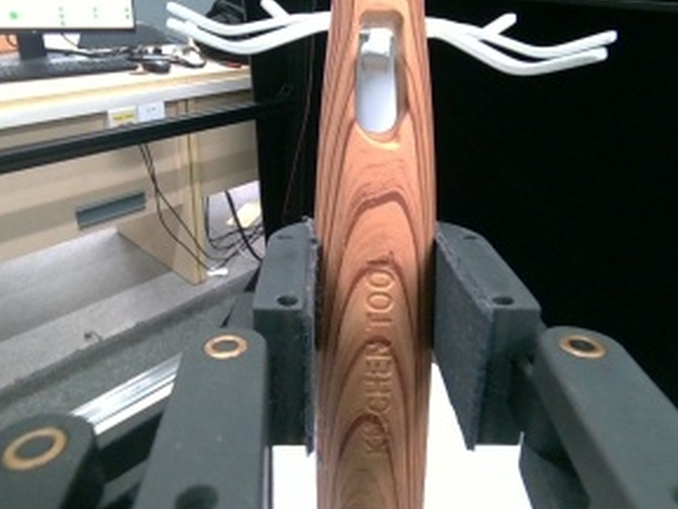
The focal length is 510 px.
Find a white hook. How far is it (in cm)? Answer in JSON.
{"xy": [376, 55], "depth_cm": 9.5}
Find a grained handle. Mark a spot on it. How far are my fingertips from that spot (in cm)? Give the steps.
Where the fingertips would meet: pixel (362, 271), depth ≈ 11.4 cm
Grained handle: pixel (371, 247), depth ≈ 9.7 cm
Forward = object depth - fingertip depth = 9.7 - 11.4 = -1.7 cm
Right of the fingertips ≈ 0.0 cm
Down from the fingertips ≈ -0.6 cm
Straight-line distance = √(forward² + right² + down²) = √((-1.7)² + 0.0² + (-0.6)²) = 1.8 cm
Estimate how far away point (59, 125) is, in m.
1.276
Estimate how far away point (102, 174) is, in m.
1.437
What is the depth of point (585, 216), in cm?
106.7
